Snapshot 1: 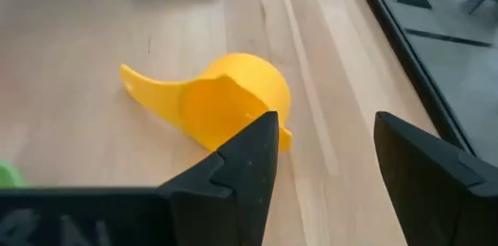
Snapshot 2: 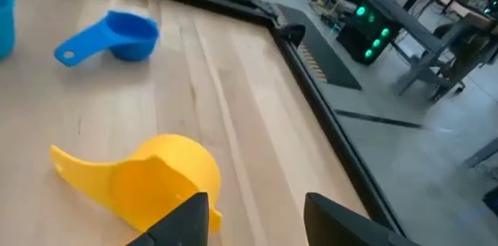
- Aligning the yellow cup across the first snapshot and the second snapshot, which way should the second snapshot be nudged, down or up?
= up
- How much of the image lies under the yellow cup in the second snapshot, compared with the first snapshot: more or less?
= less
